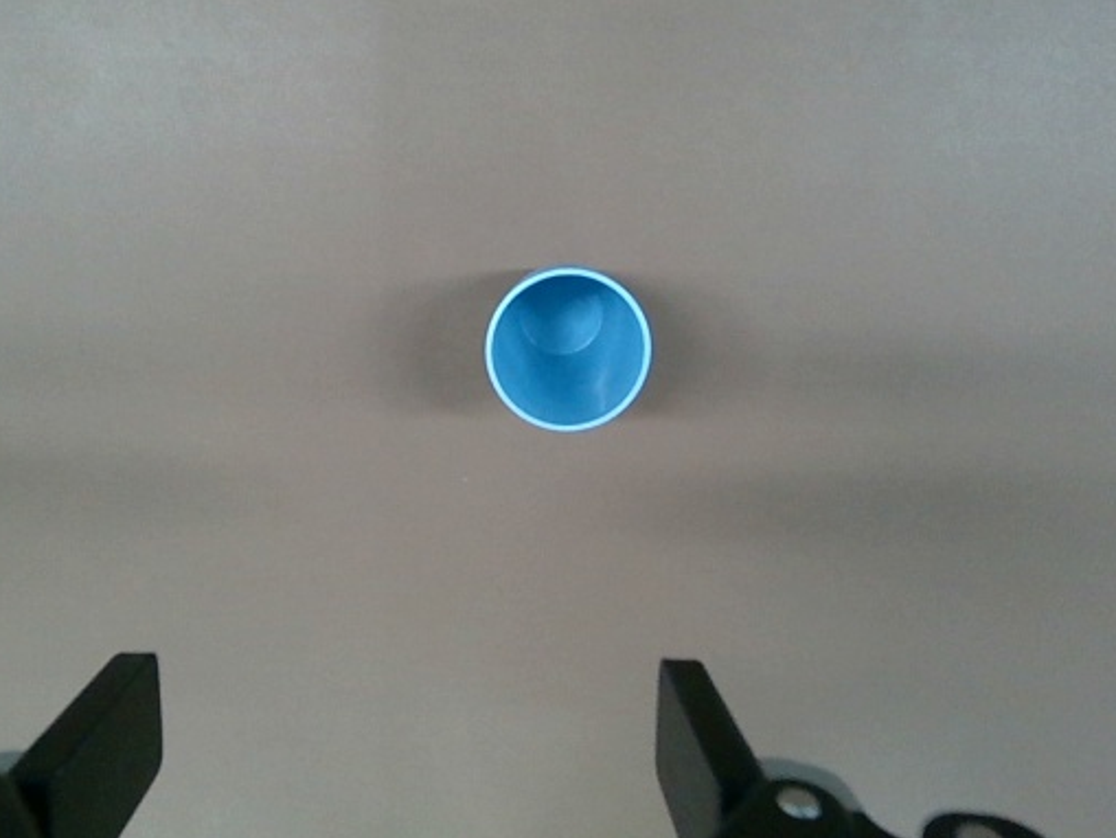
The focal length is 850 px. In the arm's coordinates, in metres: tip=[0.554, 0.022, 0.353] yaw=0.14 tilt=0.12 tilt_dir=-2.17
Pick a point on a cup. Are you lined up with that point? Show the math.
Cup: pixel (566, 332)
Spot straight below the gripper: (496, 347)
Offset right in the picture: about 0.042 m
Offset up in the picture: about 0.009 m
Picture right, in the arm's axes = (cos(yaw), sin(yaw)) = (cos(0.14), sin(0.14)) = (0.990, 0.140)
Picture up, in the arm's axes = (-sin(yaw), cos(yaw)) = (-0.140, 0.990)
Move = offset right * picture right + offset up * picture up = 0.042 * (0.990, 0.140) + 0.009 * (-0.140, 0.990) = (0.040, 0.015) m
New position = tip + move = (0.554, 0.022) + (0.040, 0.015) = (0.594, 0.037) m
Distance to move = sqrt(0.040^2 + 0.015^2) = 0.043 m
Lined up (within 0.02 m)? 0.043 >= 0.02, so no
